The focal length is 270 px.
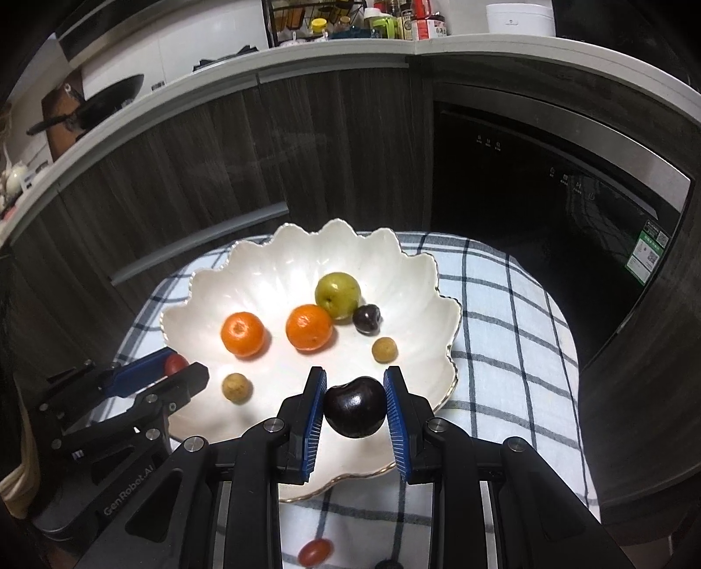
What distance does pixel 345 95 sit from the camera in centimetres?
48.4

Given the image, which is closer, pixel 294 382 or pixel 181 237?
pixel 294 382

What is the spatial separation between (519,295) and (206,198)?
655mm

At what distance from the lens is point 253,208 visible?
61.3cm

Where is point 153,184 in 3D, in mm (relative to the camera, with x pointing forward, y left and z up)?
(456, 469, 274)

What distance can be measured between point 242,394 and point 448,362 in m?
0.178

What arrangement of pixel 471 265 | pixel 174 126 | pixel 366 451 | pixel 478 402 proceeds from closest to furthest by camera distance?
pixel 366 451
pixel 478 402
pixel 471 265
pixel 174 126

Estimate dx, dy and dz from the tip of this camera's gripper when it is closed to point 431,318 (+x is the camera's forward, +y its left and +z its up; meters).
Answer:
(0.096, -0.065, 0.022)

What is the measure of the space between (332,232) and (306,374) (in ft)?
0.527

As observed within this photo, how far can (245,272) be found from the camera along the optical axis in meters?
0.301

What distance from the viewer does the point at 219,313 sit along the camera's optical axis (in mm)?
281

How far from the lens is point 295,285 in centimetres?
31.4

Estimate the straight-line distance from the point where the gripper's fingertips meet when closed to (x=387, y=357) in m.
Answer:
0.111

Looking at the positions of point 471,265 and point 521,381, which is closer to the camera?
point 521,381

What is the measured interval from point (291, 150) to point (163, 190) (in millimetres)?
323

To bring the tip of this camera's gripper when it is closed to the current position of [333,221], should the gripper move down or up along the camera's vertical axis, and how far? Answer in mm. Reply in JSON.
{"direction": "up", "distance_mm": 129}

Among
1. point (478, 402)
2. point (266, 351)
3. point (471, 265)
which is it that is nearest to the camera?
point (478, 402)

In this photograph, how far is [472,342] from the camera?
0.250m

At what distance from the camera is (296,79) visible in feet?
1.392

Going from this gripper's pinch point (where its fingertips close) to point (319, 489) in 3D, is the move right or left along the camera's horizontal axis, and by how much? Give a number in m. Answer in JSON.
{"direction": "left", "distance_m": 0.021}

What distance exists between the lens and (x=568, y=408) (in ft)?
0.586

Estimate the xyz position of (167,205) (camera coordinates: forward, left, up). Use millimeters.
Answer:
(509, 452, 232)

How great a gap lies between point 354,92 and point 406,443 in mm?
666

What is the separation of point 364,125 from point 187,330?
1.919ft

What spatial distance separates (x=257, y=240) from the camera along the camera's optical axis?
42.0cm

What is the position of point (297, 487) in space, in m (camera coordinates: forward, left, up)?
(0.133, 0.034, -0.112)

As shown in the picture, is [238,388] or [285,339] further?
[285,339]
